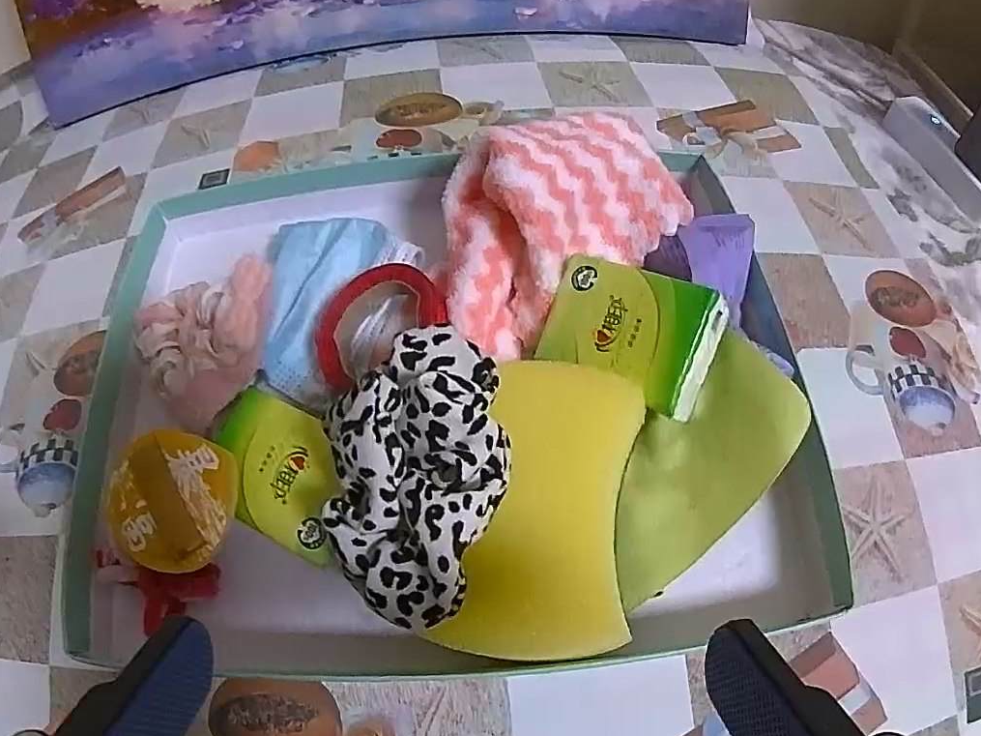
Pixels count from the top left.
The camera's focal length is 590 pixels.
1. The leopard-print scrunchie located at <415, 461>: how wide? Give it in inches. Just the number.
2.1
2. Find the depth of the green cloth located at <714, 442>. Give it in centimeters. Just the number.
20.6
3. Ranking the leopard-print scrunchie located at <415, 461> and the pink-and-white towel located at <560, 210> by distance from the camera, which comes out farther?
pink-and-white towel
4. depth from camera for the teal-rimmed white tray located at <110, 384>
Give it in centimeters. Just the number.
23.5
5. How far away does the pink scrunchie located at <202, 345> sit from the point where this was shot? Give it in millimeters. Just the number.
209
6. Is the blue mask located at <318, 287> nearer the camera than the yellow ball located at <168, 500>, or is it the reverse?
yellow ball
